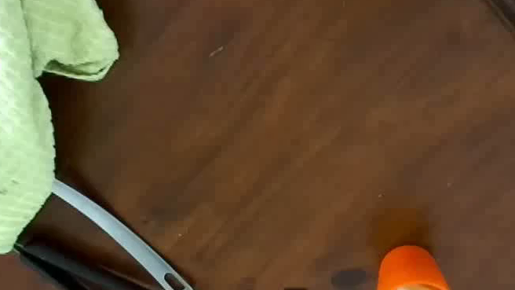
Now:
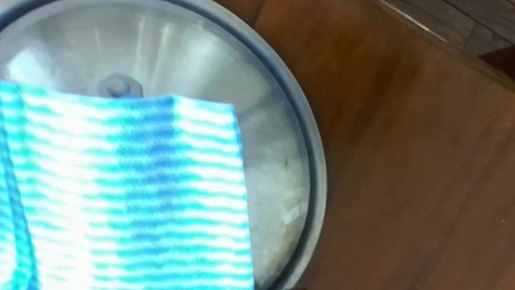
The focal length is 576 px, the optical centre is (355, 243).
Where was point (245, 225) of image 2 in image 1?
out of view
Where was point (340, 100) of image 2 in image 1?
out of view
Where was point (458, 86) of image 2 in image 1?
out of view
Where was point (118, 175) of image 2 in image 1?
out of view
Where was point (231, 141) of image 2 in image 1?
out of view
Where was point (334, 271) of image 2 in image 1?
out of view
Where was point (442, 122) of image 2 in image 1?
out of view
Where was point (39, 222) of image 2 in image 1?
out of view
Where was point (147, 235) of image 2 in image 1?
out of view
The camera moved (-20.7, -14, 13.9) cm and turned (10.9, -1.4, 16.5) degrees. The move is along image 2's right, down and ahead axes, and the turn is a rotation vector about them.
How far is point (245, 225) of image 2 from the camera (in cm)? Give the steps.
In image 1: out of view, so can't triangulate
Depth by eye ≈ 24.7 cm
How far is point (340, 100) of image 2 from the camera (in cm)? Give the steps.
In image 1: out of view, so can't triangulate
Depth by eye ≈ 29.7 cm
